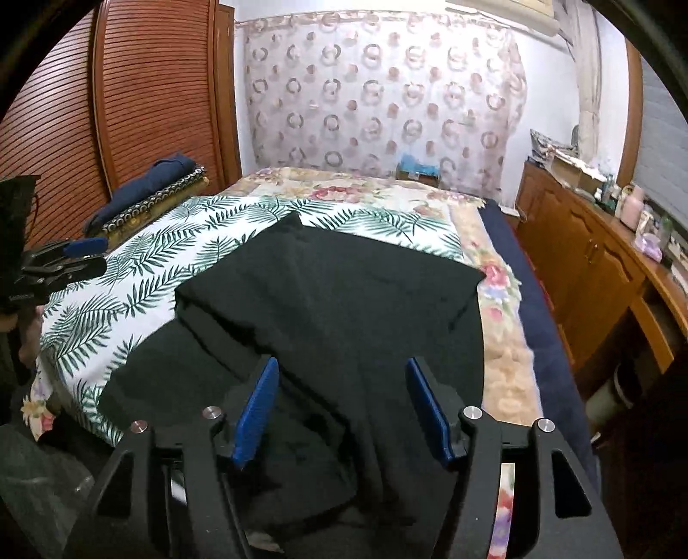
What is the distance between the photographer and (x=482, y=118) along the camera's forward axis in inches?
58.73

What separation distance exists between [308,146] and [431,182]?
1.031 m

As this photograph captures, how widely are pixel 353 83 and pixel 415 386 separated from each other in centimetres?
216.4

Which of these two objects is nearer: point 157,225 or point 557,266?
point 157,225

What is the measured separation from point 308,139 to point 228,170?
2.927ft

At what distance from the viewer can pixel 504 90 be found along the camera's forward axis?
1.285 meters

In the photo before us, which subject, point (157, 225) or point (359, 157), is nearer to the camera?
point (157, 225)

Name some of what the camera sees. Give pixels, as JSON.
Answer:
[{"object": "slatted brown wooden door", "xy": [129, 95]}]

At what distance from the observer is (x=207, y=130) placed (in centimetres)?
105.1

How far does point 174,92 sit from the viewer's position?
0.742 meters

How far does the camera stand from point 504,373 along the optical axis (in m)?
0.485

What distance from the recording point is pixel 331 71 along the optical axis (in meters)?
1.526

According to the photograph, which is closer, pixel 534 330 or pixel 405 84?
pixel 534 330

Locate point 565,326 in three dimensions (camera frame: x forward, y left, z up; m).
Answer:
(1.071, -1.162, -0.179)

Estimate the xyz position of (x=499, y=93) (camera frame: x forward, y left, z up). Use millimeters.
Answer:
(1314, -1116, 1432)

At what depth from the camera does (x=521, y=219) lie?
5.581ft

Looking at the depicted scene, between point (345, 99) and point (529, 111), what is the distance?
1429 millimetres

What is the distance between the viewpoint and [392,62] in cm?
140.5
